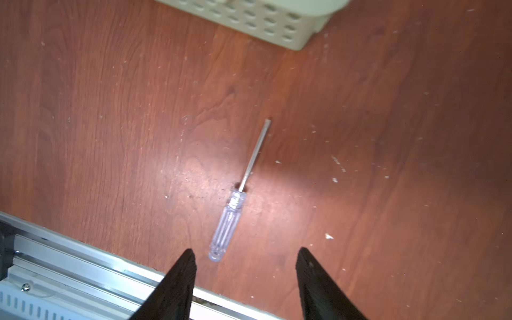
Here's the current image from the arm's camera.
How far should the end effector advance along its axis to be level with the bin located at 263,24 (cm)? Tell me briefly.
9.5 cm forward.
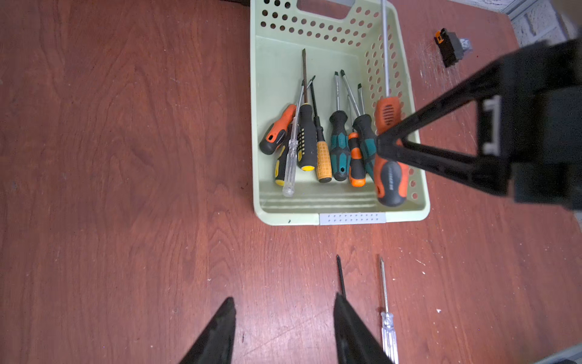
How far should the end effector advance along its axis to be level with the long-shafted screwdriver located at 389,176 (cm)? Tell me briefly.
10.6 cm forward.
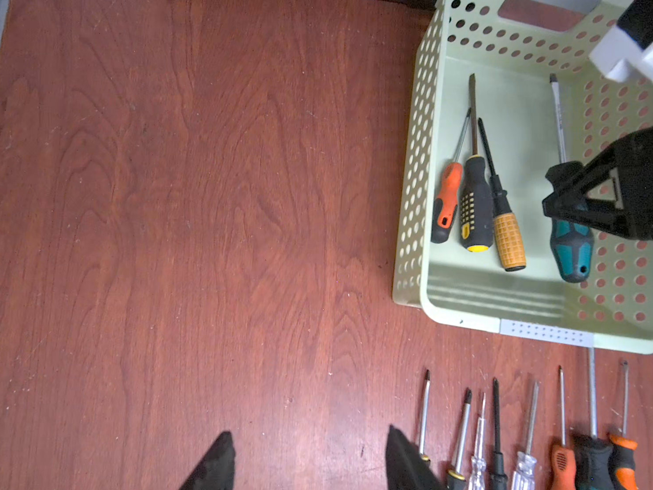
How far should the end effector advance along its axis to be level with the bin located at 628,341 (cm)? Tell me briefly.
12.4 cm forward.
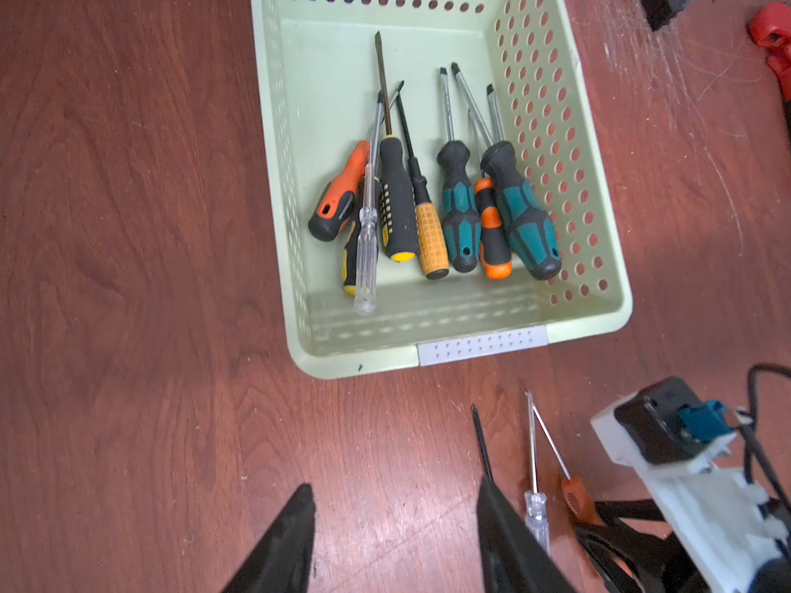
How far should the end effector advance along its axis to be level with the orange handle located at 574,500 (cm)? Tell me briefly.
10.0 cm forward.
